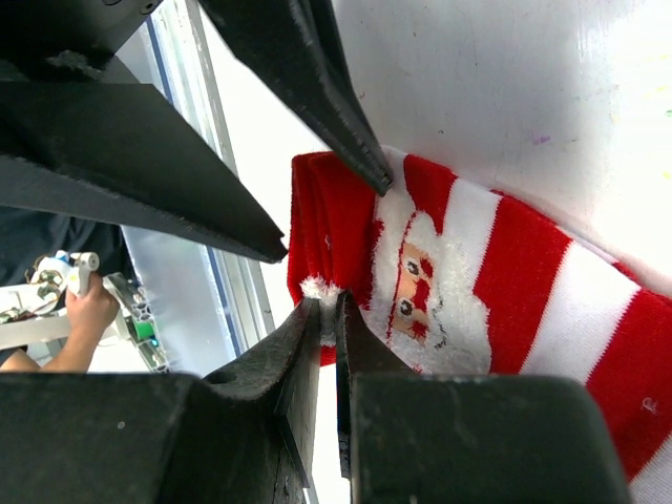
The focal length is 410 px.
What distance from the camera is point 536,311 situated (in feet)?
0.32

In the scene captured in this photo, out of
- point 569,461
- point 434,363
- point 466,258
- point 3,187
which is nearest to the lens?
point 569,461

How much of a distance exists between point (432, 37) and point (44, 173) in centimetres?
9.9

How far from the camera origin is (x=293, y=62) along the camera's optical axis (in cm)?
7.9

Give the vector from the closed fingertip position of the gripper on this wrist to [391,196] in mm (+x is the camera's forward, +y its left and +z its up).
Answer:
(-19, -20, 35)

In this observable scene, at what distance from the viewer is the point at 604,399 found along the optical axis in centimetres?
8.8

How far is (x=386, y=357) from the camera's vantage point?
87mm

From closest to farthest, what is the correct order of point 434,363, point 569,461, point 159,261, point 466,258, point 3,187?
point 569,461
point 3,187
point 466,258
point 434,363
point 159,261

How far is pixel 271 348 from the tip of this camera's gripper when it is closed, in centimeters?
5.7

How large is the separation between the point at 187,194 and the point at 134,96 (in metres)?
0.03

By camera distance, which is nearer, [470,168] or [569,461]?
[569,461]

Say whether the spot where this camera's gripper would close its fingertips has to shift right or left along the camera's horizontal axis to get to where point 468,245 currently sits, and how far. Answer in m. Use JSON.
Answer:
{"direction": "right", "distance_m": 0.038}

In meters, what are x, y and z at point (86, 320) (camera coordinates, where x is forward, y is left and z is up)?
(0.913, 0.576, -0.158)

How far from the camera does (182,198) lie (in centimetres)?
10.5

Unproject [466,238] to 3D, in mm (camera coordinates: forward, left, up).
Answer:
(110, -33, 3)

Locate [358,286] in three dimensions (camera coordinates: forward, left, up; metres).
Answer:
(0.143, -0.005, -0.012)

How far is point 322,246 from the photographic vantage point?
0.445 feet

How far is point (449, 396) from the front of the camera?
33 mm

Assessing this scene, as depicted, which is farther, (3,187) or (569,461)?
(3,187)

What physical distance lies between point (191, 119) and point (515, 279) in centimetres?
24.4

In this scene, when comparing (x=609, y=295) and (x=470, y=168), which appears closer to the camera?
(x=609, y=295)

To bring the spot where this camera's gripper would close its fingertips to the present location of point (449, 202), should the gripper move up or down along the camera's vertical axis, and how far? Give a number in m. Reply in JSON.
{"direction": "up", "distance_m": 0.031}

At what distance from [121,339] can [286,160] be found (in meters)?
0.89

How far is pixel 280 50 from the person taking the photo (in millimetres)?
77

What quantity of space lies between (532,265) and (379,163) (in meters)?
0.05

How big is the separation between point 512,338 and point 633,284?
0.03 metres

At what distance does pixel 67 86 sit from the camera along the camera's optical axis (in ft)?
0.30
